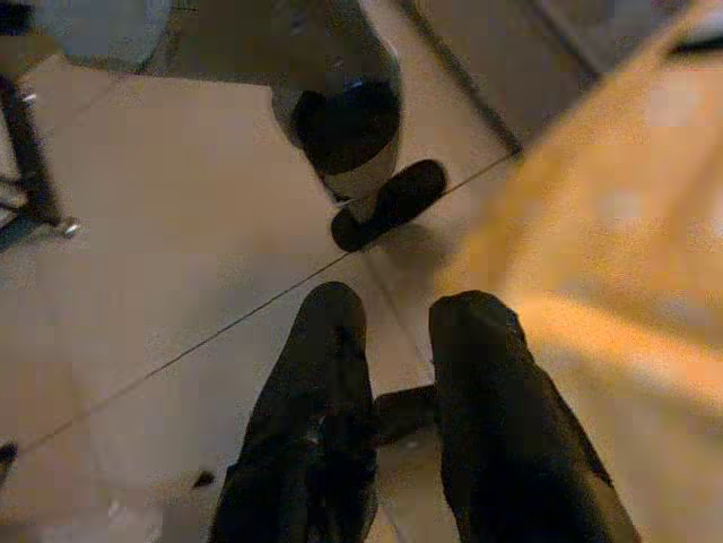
The distance between the lens and the surface at (77, 223) is 857 mm.
In camera coordinates, the surface at (393, 129) has a depth of 359 mm.
In camera coordinates, the surface at (71, 421) has a depth of 762 mm.
The range from the camera to the surface at (508, 350) is 73 mm.
In the comparison between the surface at (713, 342) and the surface at (347, 54), the closer to the camera is the surface at (713, 342).
The surface at (359, 131) lies at roughly 345 mm from the camera.
The distance from the surface at (359, 131) to the surface at (508, 350) is 295 mm.
